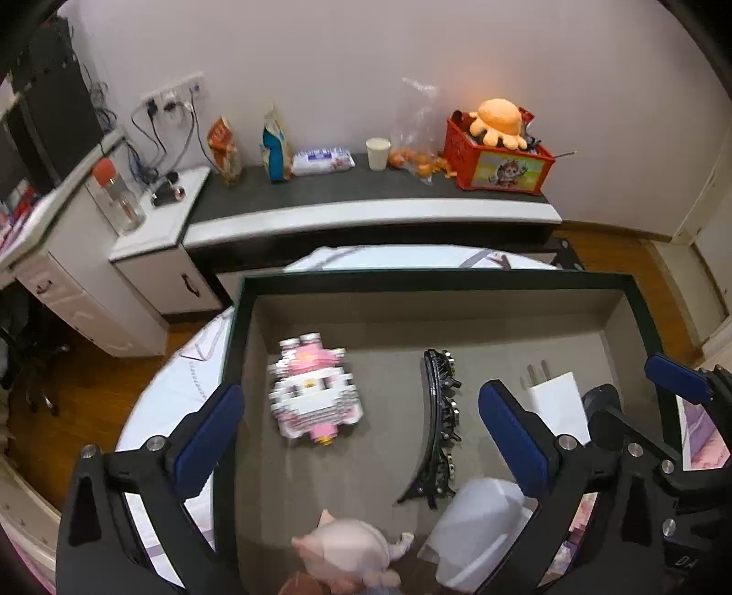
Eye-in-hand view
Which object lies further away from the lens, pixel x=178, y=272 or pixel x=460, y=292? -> In terms of distance to the camera, between pixel x=178, y=272 and pixel x=460, y=292 the larger belongs to pixel x=178, y=272.
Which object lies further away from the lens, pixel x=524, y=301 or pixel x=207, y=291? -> In terms of distance to the camera, between pixel x=524, y=301 and pixel x=207, y=291 the larger belongs to pixel x=207, y=291.
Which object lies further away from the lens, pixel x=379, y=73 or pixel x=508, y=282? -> In terms of distance to the camera, between pixel x=379, y=73 and pixel x=508, y=282 the larger belongs to pixel x=379, y=73.
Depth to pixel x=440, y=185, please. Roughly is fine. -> From the look of it, pixel x=440, y=185 is 79 cm from the camera.
